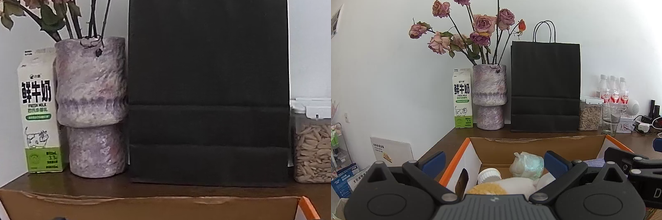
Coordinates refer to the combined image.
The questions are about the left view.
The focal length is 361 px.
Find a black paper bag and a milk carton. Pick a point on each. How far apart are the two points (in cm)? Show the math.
Black paper bag: pixel (209, 83), depth ≈ 55.8 cm
Milk carton: pixel (37, 122), depth ≈ 63.9 cm
Gap in the image plane ≈ 32.4 cm
Depth gap = 63.9 - 55.8 = 8.1 cm
Straight-line distance = √(gap in the image plane² + depth gap²) = √(32.4² + 8.1²) = 33.4 cm
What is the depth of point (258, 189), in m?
0.560
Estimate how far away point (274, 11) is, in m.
0.507
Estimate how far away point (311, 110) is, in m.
0.532
